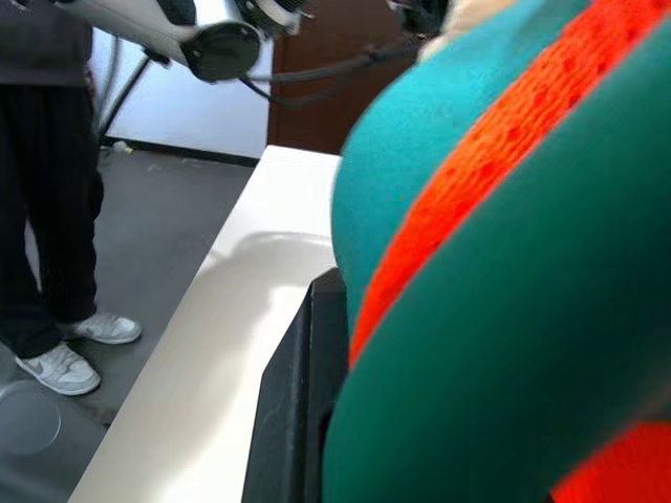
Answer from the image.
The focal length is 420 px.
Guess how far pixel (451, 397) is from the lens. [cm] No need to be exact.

5 cm

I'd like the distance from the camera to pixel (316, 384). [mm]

63 mm

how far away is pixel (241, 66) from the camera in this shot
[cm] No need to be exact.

35 cm

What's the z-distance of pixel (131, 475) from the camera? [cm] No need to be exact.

22 cm

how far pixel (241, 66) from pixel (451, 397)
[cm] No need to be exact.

37 cm

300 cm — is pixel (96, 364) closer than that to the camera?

yes

